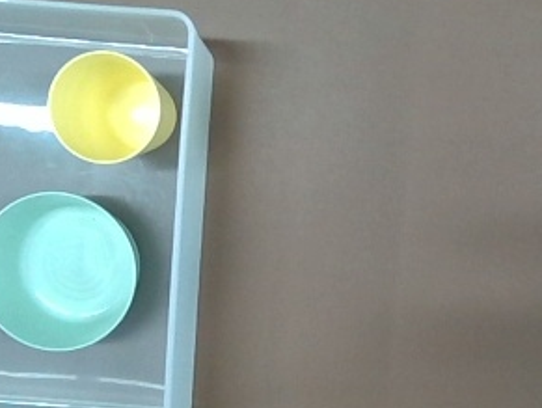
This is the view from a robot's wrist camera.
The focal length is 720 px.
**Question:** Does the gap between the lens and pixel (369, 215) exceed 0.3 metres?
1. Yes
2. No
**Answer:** 1

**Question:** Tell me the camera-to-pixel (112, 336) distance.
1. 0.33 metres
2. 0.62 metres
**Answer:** 2

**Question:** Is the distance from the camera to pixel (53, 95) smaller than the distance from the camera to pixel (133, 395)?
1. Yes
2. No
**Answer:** 1

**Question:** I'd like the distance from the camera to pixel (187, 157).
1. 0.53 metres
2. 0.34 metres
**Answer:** 1

